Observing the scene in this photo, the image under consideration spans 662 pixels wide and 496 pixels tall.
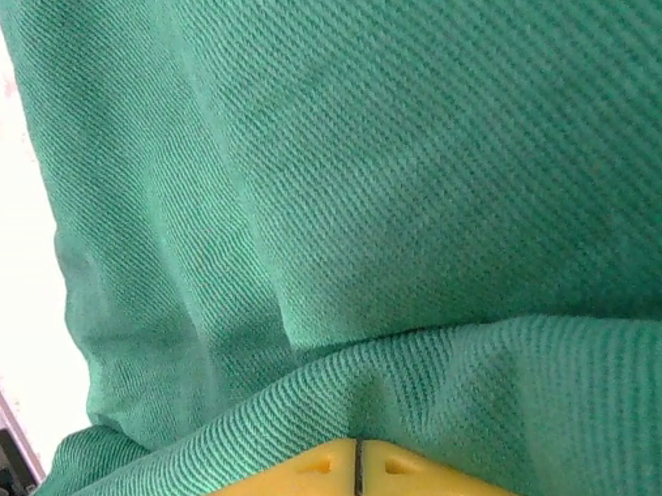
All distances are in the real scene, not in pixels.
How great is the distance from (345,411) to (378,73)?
0.054m

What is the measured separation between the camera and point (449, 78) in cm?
6.8

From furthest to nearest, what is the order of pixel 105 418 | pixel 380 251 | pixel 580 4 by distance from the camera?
pixel 105 418 → pixel 380 251 → pixel 580 4

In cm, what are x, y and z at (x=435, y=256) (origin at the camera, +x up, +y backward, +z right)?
(-0.1, -7.6, 1.6)

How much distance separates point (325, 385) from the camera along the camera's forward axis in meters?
0.087

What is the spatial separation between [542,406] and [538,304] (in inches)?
0.69

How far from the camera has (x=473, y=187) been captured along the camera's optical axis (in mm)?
71

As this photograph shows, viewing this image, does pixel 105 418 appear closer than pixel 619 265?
No

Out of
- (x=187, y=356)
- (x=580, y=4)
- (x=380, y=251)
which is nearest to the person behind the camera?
(x=580, y=4)

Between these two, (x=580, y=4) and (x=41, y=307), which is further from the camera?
(x=41, y=307)

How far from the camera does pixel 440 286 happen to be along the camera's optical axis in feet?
0.257

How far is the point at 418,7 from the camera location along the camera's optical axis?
6.7 centimetres

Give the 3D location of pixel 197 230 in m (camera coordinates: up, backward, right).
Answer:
(0.004, -0.124, -0.031)

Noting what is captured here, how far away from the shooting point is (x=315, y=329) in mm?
92

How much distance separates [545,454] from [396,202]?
0.039 meters

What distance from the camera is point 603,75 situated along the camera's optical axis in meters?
0.060

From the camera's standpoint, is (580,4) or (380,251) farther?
(380,251)

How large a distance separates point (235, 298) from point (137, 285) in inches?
1.69

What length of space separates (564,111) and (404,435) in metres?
0.054

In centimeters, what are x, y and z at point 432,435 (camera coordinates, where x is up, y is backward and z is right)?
(-2.8, -7.6, 1.5)

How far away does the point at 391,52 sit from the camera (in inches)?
2.77

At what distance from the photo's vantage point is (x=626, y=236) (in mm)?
65

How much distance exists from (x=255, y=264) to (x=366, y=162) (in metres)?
0.050
